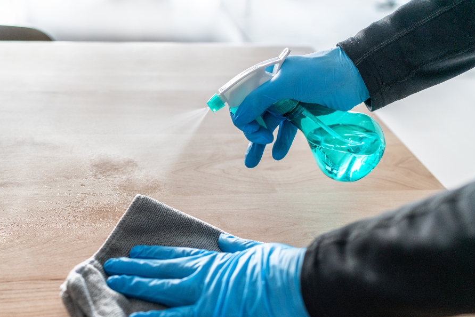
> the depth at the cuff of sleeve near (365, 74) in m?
0.646 meters.
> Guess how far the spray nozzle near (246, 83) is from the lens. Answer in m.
0.584 meters.
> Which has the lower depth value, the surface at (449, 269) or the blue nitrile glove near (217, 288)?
The surface at (449, 269).
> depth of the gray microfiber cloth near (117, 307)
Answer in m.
0.497 meters.
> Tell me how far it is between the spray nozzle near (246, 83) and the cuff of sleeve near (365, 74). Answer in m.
0.162 meters.
